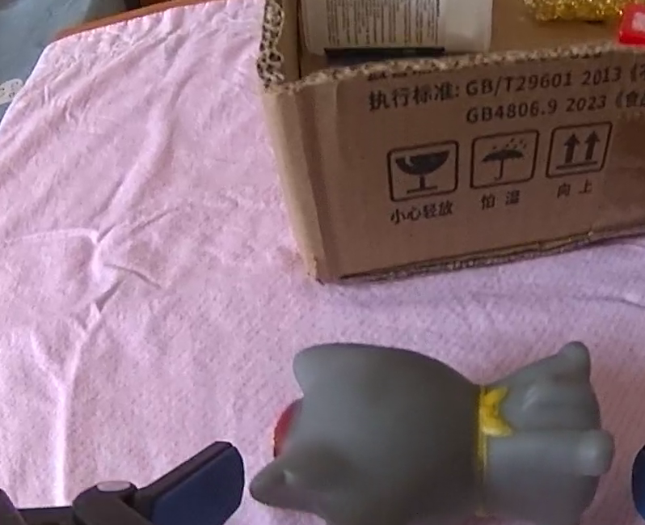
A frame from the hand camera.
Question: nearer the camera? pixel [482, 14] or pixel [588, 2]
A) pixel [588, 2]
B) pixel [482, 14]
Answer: B

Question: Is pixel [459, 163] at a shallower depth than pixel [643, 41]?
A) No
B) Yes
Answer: B

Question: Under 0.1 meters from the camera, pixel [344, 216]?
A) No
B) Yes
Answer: A

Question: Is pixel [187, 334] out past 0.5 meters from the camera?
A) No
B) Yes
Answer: A

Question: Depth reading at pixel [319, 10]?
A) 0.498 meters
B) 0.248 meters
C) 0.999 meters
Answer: B

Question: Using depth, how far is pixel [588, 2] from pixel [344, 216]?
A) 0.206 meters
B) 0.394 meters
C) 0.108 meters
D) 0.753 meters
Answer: A

